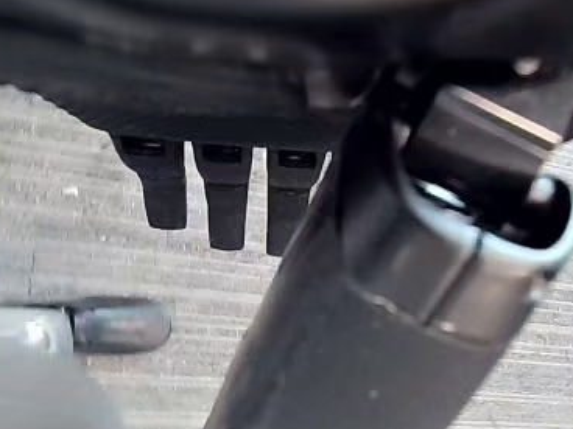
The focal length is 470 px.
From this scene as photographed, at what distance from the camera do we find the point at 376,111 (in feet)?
0.189

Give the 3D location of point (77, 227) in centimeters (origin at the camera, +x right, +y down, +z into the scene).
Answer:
(-25.0, 1.7, 57.5)

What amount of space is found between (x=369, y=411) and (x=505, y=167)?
36 millimetres

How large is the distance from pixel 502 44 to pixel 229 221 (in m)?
0.131

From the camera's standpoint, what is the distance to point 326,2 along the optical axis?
0.045 metres

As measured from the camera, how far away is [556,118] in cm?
5.2

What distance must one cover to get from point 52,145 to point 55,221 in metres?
0.093

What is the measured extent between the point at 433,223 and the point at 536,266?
1.2 cm

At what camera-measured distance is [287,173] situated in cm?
13.8

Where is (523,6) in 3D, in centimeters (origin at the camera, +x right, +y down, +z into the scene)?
(2.2, -1.9, 4.5)

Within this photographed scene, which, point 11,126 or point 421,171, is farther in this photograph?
point 11,126

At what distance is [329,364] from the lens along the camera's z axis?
0.196ft

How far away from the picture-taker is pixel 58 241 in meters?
0.568

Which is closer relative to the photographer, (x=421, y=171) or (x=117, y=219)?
(x=421, y=171)

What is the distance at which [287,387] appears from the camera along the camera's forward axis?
63mm

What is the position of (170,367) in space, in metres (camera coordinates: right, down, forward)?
(-0.143, 0.190, 0.572)

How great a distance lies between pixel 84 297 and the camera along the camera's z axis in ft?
1.842

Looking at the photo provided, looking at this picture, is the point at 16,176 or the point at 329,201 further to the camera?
the point at 16,176

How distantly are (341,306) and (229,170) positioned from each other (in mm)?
92

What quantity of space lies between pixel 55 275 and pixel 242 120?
0.547m

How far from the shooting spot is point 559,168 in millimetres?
767
